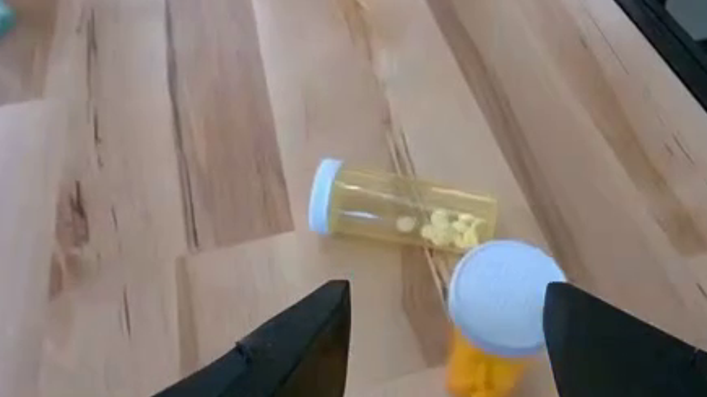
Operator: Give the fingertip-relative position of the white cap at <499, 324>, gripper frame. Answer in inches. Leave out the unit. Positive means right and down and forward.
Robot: (0.4, 0.2, 0.0)
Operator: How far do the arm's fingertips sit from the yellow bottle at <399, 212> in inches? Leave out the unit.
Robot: 3.6
